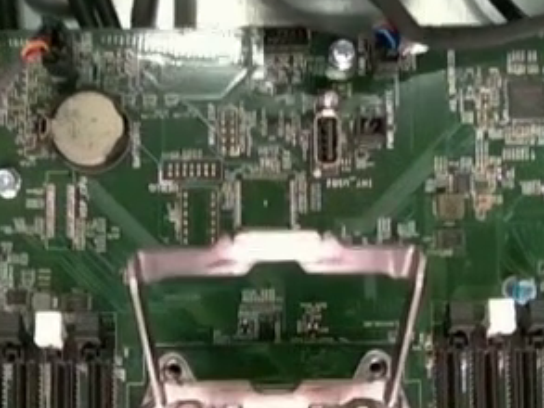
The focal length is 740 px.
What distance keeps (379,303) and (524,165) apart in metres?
0.056

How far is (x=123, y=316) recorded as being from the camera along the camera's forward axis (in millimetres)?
201

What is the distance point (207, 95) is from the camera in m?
0.209

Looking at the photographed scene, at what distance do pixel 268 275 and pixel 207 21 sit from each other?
81 millimetres

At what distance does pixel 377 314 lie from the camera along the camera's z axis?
0.662 ft

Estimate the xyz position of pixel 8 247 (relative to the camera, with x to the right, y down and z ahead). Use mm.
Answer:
(-73, 12, 203)

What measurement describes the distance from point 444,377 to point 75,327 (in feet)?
0.325

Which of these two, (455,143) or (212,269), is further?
(455,143)

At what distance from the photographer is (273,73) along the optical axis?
0.209 metres

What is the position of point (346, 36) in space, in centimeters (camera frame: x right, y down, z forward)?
(2.1, -4.7, 21.2)

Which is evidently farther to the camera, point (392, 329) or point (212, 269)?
point (392, 329)

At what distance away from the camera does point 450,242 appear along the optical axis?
204mm

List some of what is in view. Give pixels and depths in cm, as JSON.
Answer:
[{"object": "cpu cover", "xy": [273, 312], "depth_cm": 20.2}]

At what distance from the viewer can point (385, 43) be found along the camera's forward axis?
0.635 ft

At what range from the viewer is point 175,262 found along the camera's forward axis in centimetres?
15.0

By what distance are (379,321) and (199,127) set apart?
0.242ft

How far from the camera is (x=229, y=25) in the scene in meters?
0.226
